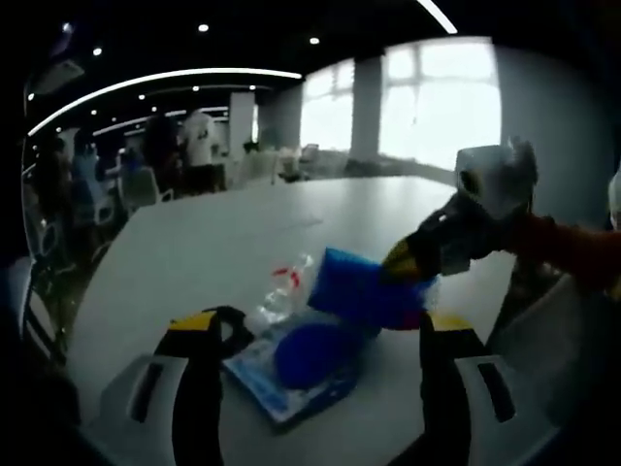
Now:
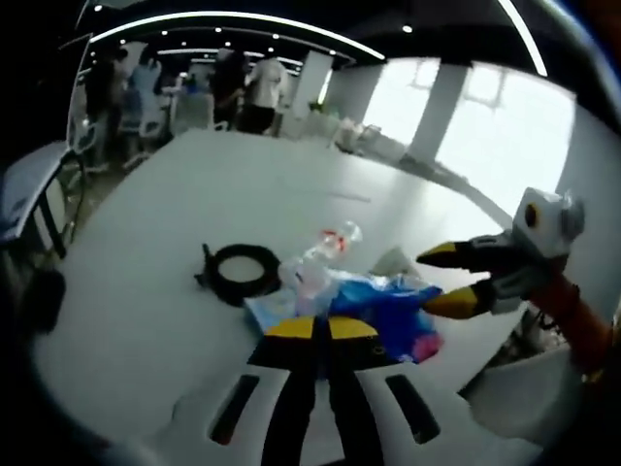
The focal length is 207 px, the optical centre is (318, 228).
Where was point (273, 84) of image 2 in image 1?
[202, 141]
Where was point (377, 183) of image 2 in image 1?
[327, 199]
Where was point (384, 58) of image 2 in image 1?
[302, 77]
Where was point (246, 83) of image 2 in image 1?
[179, 144]
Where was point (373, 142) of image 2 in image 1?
[314, 160]
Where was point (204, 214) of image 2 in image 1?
[168, 290]
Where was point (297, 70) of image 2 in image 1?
[225, 115]
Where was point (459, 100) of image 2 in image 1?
[382, 90]
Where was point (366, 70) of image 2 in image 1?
[287, 94]
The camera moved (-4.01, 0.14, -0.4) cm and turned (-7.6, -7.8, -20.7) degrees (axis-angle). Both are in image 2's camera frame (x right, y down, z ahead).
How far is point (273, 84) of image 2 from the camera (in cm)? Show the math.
Match in image 1: (202, 141)
Lens distortion: too large to triangulate
Estimated depth ≈ 203.6 cm
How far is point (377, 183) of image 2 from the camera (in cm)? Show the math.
Match in image 1: (327, 199)
Lens distortion: small
Corrected for the turn = (327, 199) rotated by (7.6, 7.8, 20.7) degrees = (371, 181)
Parallax in x = 371 − 377 = -6 px, too small to triangulate
Estimated depth ≈ 85.7 cm
